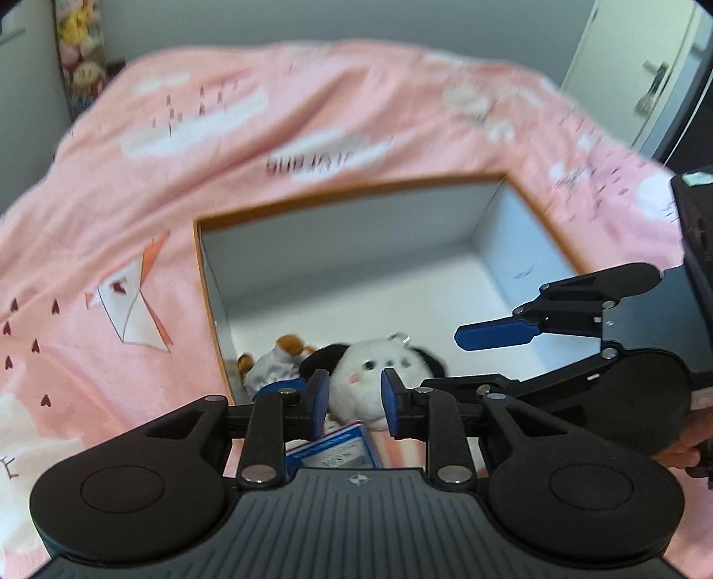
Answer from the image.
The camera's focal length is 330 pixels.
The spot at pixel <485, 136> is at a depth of 0.522 meters.
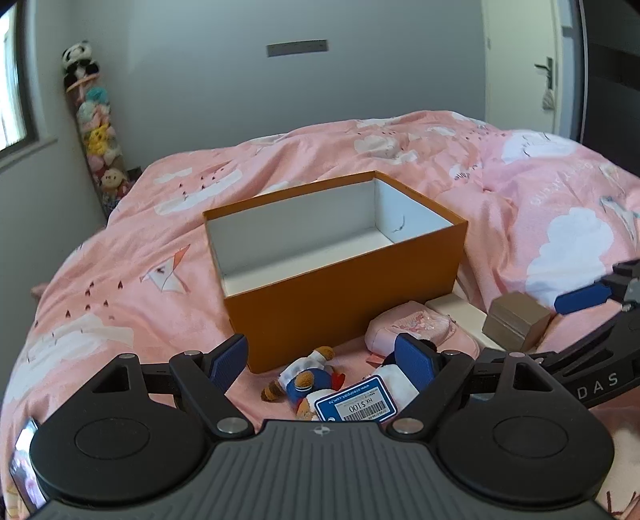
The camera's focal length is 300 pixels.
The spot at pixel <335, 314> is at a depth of 0.320 meters.
